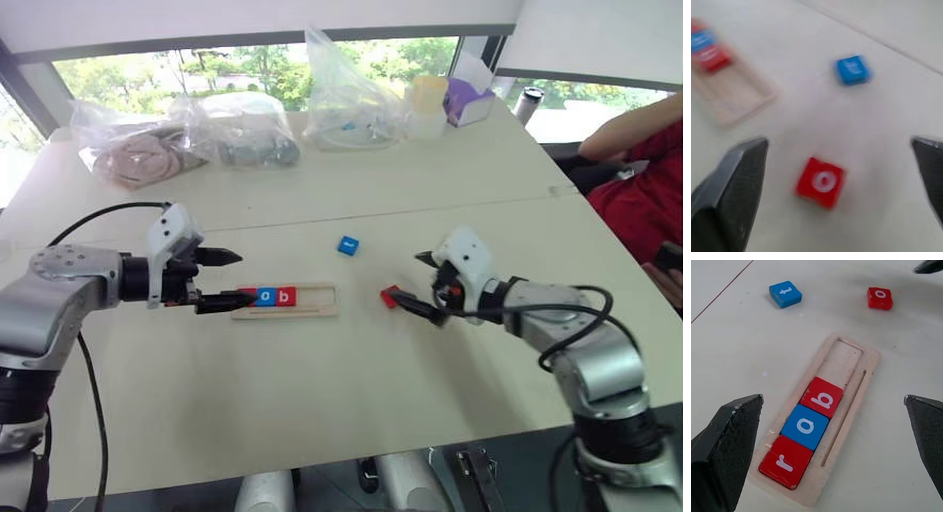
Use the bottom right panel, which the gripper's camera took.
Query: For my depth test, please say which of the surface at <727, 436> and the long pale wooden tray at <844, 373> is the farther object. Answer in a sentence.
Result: Comparing the surface at <727, 436> with the long pale wooden tray at <844, 373>, the object at greater depth is the long pale wooden tray at <844, 373>.
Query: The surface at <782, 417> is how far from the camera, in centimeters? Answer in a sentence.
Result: In this image, the depth of the surface at <782, 417> is roughly 17.8 centimeters.
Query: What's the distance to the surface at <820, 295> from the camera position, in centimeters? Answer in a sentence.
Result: The distance from the camera to the surface at <820, 295> is 25.8 centimeters.
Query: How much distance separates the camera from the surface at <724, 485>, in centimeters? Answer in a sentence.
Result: The surface at <724, 485> has a depth from the camera of 6.4 centimeters.
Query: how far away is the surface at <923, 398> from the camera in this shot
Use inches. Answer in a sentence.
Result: The surface at <923, 398> appears at a camera distance of 3.6 inches.
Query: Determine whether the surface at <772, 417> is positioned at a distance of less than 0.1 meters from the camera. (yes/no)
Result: No.
